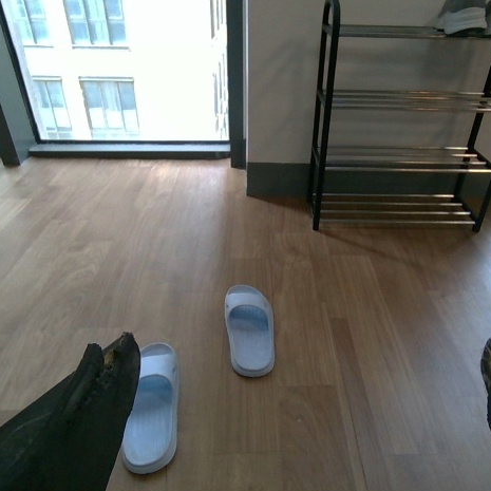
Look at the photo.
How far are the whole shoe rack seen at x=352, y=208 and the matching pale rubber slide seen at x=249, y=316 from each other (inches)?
23.8 inches
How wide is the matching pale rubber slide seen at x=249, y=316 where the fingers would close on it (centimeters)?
8.5 centimeters
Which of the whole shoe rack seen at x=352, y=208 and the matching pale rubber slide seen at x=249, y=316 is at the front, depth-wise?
The matching pale rubber slide
